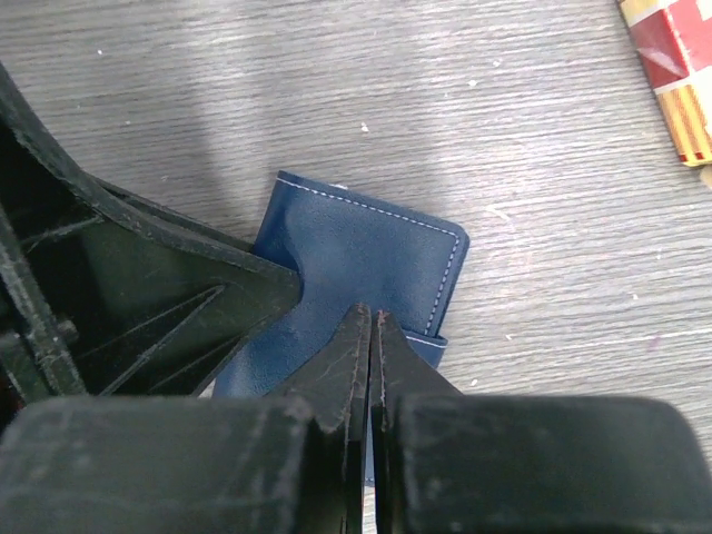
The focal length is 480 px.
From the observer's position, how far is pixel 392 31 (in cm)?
17.9

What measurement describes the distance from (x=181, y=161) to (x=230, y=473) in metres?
0.170

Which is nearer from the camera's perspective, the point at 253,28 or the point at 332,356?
the point at 332,356

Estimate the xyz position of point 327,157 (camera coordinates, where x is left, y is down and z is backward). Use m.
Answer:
(0.011, -0.042, -0.185)

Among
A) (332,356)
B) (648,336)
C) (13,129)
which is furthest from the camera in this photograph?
(648,336)

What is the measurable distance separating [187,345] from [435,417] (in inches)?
4.71

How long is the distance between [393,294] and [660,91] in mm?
131

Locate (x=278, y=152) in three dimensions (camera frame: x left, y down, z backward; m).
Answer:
(0.029, -0.043, -0.184)

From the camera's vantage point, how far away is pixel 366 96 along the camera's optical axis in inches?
7.17

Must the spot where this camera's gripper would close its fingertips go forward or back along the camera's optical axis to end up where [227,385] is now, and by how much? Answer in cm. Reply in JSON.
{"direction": "forward", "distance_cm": 3.3}

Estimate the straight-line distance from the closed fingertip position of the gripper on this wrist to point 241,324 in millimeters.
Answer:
42

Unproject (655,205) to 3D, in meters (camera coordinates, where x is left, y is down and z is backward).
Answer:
(-0.123, -0.025, -0.190)

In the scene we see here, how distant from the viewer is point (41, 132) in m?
0.084

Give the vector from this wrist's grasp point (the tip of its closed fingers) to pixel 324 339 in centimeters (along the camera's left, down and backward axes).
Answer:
(1.6, 1.0, -2.9)

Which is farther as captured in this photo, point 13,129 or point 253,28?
point 253,28

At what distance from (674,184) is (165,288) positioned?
7.67 inches

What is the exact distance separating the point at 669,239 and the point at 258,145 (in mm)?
171

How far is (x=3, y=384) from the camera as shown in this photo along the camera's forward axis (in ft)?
0.311

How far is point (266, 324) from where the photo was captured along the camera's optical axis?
164 millimetres

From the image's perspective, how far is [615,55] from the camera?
7.16 inches

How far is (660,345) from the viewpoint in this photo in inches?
7.83

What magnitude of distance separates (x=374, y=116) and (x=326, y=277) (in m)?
0.064

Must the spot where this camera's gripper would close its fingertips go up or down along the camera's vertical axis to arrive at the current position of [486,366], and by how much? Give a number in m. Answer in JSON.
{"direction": "down", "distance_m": 0.024}

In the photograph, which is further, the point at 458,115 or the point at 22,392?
the point at 458,115

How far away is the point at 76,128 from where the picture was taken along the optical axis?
181 mm

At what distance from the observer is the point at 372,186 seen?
0.187 meters

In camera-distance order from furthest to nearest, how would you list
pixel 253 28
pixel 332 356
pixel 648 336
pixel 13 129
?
1. pixel 648 336
2. pixel 253 28
3. pixel 332 356
4. pixel 13 129
